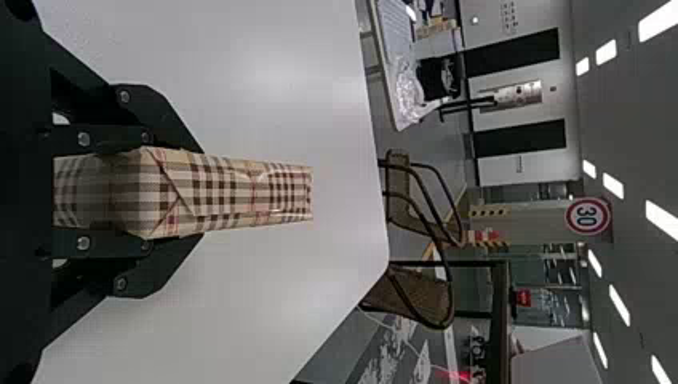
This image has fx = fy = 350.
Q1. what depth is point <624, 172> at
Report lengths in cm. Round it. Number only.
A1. 550

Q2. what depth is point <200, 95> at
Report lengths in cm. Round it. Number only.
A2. 28

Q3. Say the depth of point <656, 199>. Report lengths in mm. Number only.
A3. 4434

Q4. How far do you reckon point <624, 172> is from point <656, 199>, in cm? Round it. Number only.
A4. 123

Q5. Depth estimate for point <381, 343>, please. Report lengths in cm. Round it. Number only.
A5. 263

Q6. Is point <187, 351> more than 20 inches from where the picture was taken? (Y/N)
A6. N.

